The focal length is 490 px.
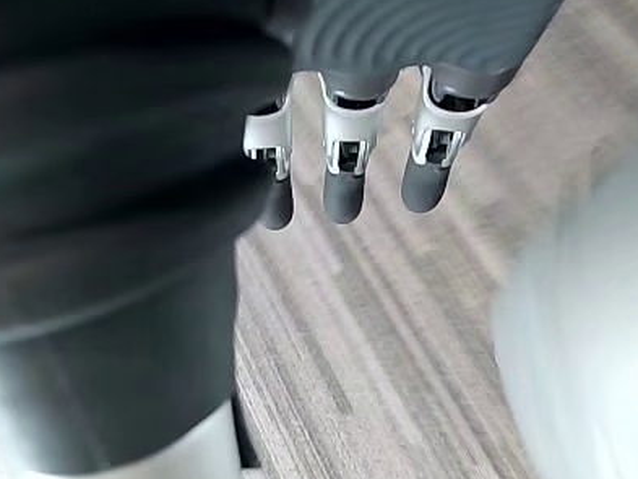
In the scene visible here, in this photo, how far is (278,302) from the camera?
0.736 meters

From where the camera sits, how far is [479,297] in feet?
1.911

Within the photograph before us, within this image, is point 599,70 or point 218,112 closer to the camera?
point 218,112

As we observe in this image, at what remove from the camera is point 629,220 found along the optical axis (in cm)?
18.2

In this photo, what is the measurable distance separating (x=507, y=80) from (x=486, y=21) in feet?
0.135

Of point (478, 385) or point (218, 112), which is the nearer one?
point (218, 112)

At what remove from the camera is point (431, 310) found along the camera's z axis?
24.15 inches

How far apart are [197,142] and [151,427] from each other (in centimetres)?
3.4

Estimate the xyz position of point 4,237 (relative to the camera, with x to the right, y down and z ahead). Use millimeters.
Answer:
(-32, 0, 49)

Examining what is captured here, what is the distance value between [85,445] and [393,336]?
606 mm

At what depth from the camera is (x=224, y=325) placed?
0.067 meters

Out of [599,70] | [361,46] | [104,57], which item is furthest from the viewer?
[599,70]

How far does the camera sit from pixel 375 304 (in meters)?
0.652

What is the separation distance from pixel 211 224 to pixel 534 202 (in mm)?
553

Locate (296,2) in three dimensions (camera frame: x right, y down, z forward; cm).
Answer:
(-0.3, -3.1, 6.5)

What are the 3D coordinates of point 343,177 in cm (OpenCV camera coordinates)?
(0.9, -2.2, 17.5)

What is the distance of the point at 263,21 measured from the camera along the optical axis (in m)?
0.060

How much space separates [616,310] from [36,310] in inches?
7.74

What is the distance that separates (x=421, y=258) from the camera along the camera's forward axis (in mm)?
621

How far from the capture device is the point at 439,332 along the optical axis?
1.995 feet

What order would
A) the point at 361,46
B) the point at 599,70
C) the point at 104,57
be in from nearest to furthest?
the point at 104,57 < the point at 361,46 < the point at 599,70

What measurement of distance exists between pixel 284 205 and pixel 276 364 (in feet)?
1.997

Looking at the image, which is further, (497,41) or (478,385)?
(478,385)
